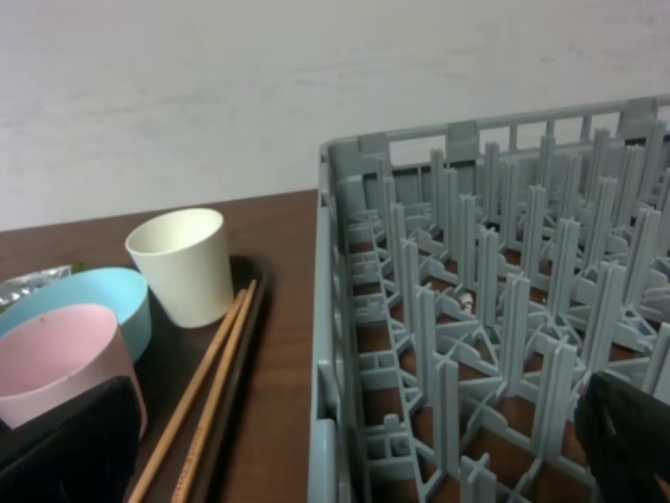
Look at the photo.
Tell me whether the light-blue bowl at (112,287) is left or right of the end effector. left
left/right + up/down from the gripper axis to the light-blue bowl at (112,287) left: 20.7 centimetres, then down: 11.9 centimetres
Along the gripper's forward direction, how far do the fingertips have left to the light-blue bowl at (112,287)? roughly 26.5 centimetres
